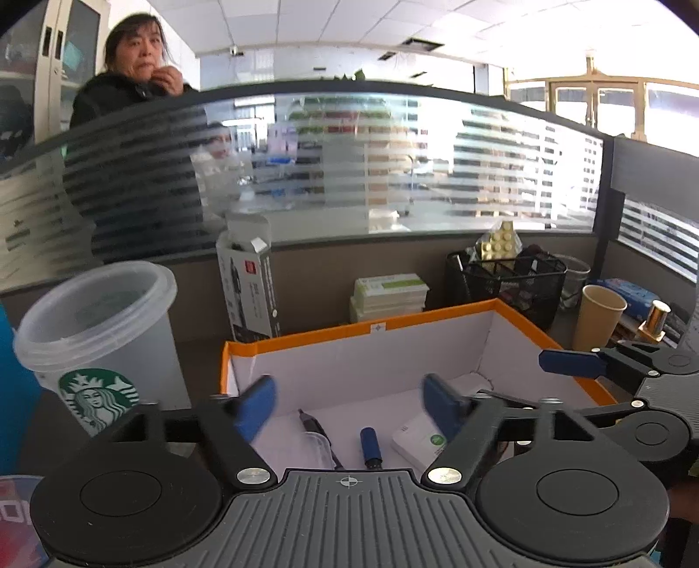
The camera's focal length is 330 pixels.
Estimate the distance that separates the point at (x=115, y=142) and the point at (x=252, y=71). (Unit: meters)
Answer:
4.642 meters.
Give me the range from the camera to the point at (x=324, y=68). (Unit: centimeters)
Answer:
386.3 centimeters.
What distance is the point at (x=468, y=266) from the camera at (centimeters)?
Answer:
43.8 centimeters.
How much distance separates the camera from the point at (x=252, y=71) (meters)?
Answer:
3.627 meters.
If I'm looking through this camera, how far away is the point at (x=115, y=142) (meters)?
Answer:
0.306 meters.
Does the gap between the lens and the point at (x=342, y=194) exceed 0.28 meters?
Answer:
Yes.
